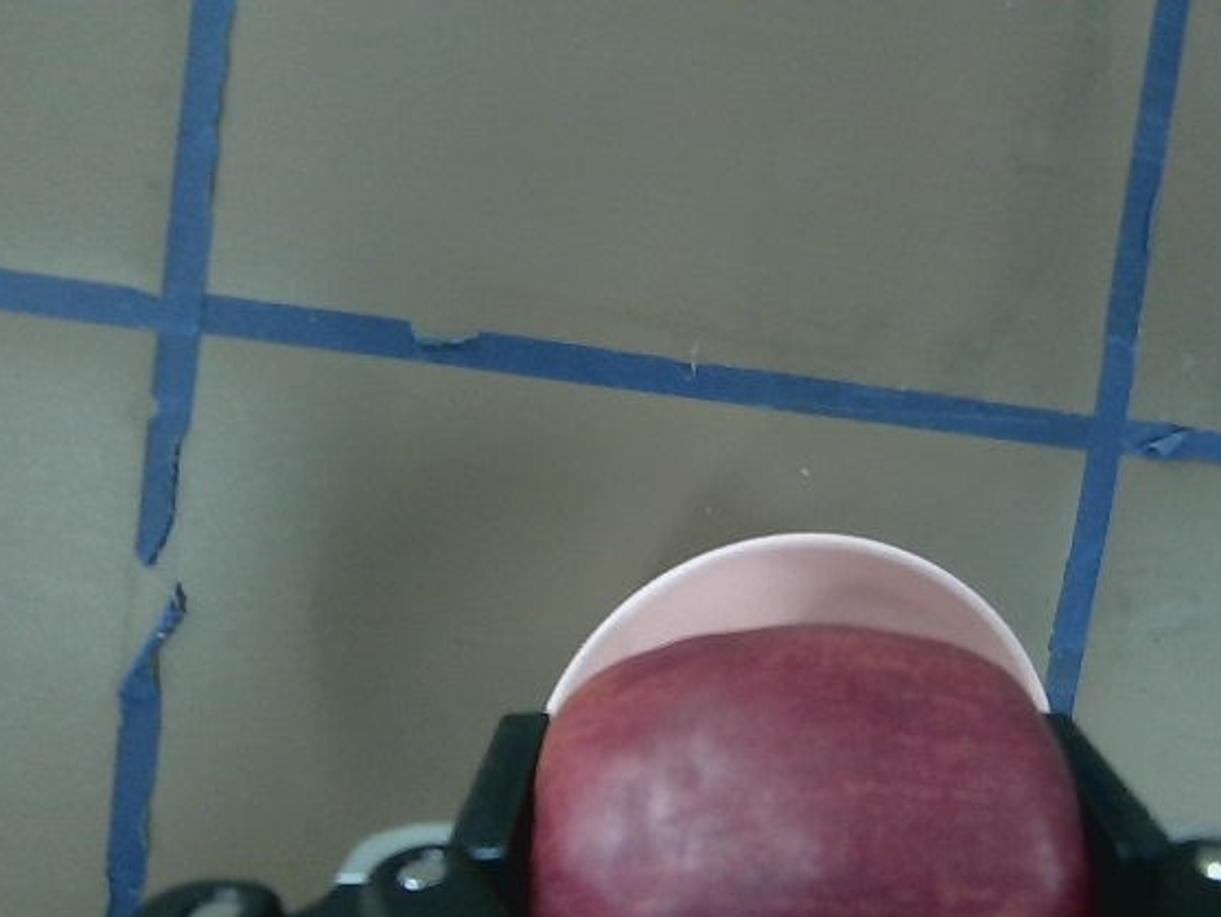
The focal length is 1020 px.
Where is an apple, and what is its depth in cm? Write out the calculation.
Pixel: (806, 832)
Endpoints: (532, 837), (1082, 837)
Span in pixels = 1082 − 532 = 550 px
True span ≈ 6.6 cm
Depth = focal length × true span ÷ span in pixels = 1020 × 6.6 ÷ 550 = 12.2 cm
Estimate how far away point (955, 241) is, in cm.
27.4
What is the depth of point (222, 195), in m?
0.25
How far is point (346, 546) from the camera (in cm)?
26.1
